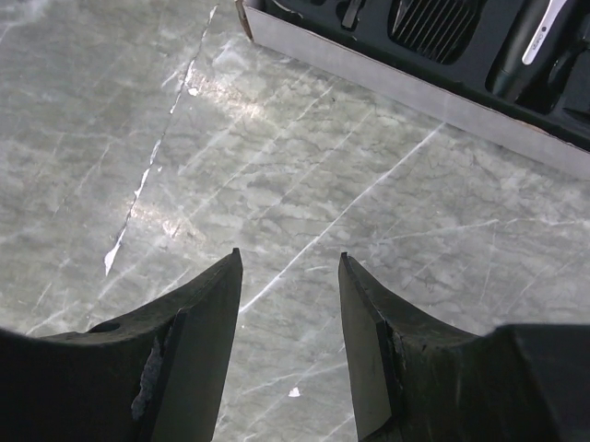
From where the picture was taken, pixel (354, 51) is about 8.1 inches away.
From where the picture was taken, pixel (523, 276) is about 11.1 inches away.
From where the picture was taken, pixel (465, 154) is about 10.6 inches away.
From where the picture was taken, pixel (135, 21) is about 10.0 inches away.
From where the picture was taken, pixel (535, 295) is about 11.2 inches away.
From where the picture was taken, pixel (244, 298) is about 11.0 inches away.
